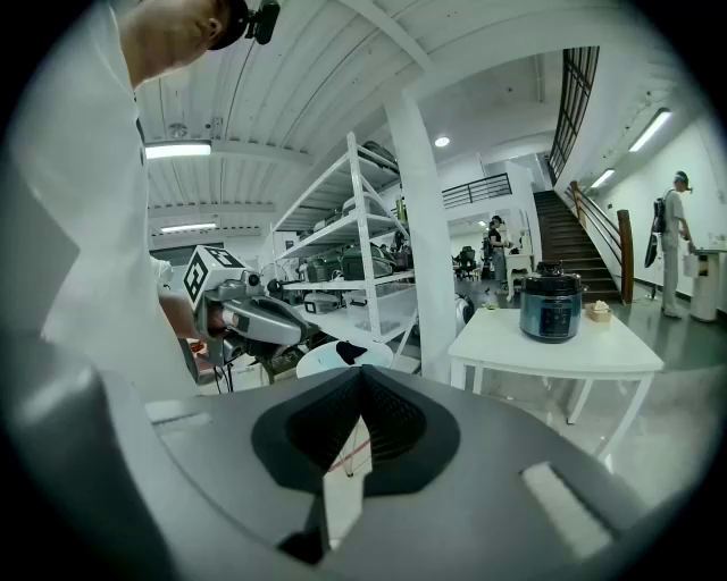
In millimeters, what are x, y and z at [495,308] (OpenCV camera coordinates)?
(760, 136, 852)

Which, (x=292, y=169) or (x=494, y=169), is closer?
(x=292, y=169)

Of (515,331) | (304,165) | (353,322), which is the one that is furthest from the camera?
(304,165)

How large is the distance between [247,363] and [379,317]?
2.118 metres

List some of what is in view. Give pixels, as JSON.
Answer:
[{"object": "cooker", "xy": [551, 303]}]

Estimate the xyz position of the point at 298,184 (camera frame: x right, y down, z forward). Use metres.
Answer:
(-1.229, -1.861, 2.816)

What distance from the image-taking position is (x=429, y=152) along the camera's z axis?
117.8cm

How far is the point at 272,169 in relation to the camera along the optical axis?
2292mm

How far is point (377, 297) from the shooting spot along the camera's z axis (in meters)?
1.148

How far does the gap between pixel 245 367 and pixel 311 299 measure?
135.0cm

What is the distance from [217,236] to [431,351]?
580.7cm

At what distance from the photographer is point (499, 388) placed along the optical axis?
1044 mm

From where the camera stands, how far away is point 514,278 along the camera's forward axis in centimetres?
234.1

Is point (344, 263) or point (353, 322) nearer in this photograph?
point (344, 263)

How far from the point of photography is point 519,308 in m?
2.040

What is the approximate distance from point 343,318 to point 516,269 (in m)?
2.887

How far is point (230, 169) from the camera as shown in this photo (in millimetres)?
1929

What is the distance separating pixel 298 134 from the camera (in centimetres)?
166.2
